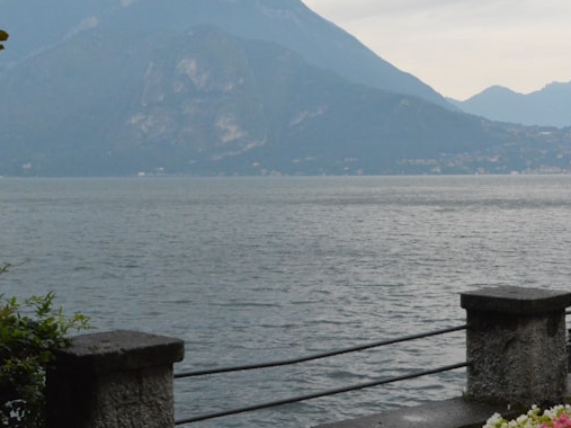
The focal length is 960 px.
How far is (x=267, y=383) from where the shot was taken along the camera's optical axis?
86.9ft

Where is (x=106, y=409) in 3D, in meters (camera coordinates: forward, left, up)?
(5.36, 0.99, -1.08)

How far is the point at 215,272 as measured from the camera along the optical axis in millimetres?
57285

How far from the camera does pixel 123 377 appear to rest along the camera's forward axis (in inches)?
213

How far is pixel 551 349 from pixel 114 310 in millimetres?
34749

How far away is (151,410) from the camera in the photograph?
554 cm

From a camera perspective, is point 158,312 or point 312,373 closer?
point 312,373

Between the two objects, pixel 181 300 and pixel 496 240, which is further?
pixel 496 240

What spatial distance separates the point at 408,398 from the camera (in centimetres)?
2283

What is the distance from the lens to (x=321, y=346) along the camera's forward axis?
31.4 meters

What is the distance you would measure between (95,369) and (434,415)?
3.24 metres

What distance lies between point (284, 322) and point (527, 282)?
52.2 ft

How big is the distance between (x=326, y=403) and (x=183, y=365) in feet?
22.7

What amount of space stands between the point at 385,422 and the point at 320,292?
3867 cm

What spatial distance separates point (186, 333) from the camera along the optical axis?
35.2 meters

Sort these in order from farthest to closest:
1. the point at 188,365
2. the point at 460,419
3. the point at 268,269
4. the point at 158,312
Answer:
the point at 268,269, the point at 158,312, the point at 188,365, the point at 460,419

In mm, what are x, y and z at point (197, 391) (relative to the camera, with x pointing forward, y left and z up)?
(25419, 2305, -4660)

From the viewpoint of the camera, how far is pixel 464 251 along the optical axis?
218 feet

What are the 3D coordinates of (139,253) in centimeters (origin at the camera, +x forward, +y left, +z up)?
(6968, 1057, -288)

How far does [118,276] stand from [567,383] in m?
48.5

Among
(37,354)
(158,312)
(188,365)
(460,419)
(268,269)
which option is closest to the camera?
(37,354)

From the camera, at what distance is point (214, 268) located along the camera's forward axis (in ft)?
194

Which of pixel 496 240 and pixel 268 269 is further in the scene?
pixel 496 240
